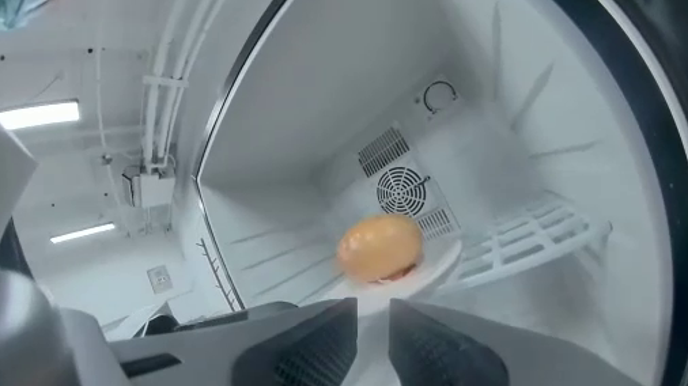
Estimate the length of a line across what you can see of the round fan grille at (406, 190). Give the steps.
True size ≈ 7.9 cm
Edges: (377, 187), (425, 193)
Size in the image = √((425 - 377)² + (193 - 187)²) = 48 px
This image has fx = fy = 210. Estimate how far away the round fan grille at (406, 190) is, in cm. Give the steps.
Depth = focal length · true size / size in the image = 210 · 7.9 / 48 = 34.6 cm
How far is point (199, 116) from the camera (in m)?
1.576
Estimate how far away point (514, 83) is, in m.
0.121
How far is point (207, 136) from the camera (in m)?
0.200
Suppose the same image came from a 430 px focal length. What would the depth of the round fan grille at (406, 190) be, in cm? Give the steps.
Depth = focal length · true size / size in the image = 430 · 7.9 / 48 = 70.8 cm
